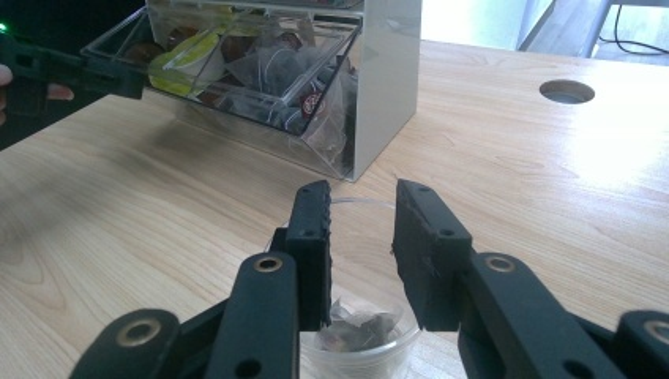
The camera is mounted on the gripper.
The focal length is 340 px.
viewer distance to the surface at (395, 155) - 31.7 cm
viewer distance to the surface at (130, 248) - 27.4 cm
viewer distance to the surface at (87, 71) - 26.3 cm
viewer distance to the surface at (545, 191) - 26.4 cm
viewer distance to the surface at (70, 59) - 25.7 cm
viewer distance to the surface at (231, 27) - 30.8 cm
